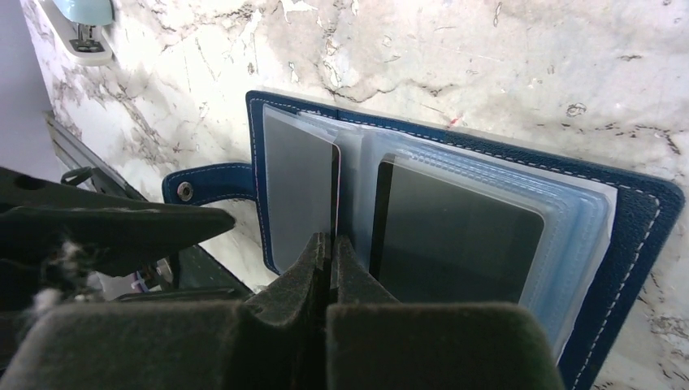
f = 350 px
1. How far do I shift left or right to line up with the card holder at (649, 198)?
From here, 7.6 centimetres right.
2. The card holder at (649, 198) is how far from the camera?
The depth is 8.1 centimetres.
